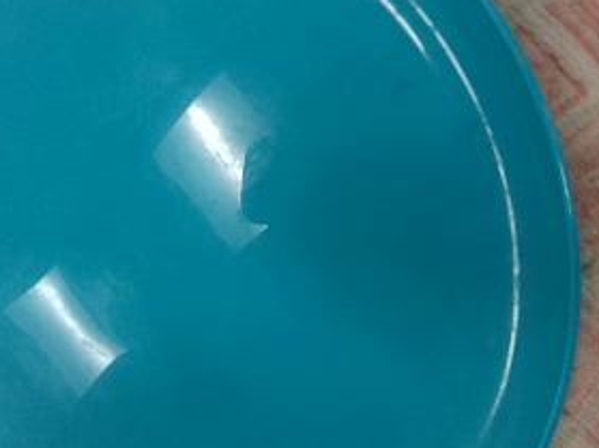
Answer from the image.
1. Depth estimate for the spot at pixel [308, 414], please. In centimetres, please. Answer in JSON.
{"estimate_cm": 13.3}
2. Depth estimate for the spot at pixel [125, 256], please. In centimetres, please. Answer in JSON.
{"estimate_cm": 13.9}
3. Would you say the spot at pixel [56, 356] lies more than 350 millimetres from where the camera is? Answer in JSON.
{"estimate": false}
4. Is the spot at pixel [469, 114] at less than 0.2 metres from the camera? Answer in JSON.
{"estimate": true}
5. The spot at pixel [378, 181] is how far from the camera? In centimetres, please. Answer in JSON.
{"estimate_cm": 12.1}
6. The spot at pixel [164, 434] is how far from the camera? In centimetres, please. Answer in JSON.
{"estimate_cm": 14.4}
